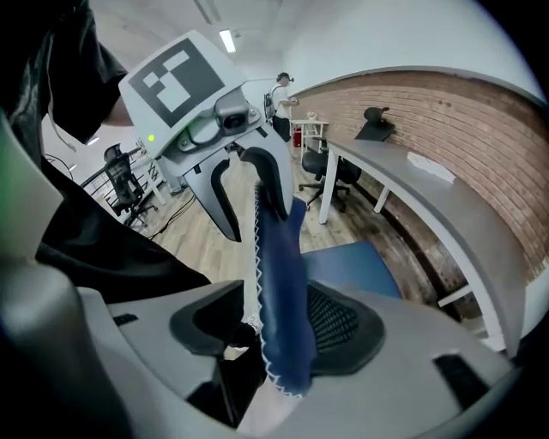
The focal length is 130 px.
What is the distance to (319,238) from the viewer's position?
41.92 inches

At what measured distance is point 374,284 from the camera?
0.398 metres

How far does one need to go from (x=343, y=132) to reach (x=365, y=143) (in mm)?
1220

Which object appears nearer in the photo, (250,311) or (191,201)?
(250,311)

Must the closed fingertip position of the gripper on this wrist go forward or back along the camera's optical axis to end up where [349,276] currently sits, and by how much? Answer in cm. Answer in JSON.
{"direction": "forward", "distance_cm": 33.2}

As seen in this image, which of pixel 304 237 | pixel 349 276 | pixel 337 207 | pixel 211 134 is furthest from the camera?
pixel 337 207

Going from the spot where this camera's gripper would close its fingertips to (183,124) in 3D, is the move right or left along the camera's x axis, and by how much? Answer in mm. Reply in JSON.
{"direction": "left", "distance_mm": 59}

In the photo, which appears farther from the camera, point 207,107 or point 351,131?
point 351,131

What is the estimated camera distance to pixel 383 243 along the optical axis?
0.936 m

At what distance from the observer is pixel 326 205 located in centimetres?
104.5

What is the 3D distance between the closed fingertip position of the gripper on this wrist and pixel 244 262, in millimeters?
931

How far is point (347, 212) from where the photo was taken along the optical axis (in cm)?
124.7

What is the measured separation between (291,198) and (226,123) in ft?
0.328

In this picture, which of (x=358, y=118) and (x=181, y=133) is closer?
(x=181, y=133)

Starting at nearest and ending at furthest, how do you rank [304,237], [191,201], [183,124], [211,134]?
[183,124] < [211,134] < [304,237] < [191,201]

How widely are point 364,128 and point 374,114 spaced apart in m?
0.214

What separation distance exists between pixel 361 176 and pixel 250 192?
144.9cm

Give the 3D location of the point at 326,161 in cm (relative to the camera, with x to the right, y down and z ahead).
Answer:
(49.9, -53.8, 114.2)

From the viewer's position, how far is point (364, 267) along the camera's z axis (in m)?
0.457

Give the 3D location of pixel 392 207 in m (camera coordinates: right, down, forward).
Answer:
(1.178, -0.102, 1.025)

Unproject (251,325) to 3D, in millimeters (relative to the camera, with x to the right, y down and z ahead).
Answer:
(-128, 603, 589)

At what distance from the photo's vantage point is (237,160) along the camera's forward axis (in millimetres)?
2763

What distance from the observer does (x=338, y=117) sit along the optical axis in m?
1.513

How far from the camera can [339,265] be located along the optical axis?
479mm

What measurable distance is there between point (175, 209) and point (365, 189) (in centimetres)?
253.6

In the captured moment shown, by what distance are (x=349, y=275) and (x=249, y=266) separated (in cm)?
71.2

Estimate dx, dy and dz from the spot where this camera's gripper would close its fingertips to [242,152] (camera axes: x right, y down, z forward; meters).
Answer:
(-0.025, -0.118, 0.013)
